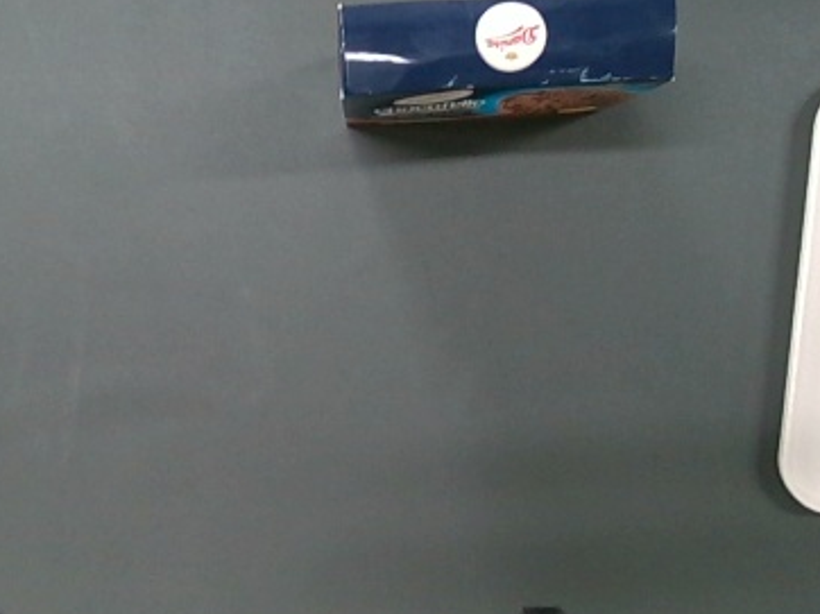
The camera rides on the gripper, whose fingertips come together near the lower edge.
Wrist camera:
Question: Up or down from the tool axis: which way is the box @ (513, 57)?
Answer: up

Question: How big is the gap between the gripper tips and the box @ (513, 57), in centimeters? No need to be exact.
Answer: 31 centimeters

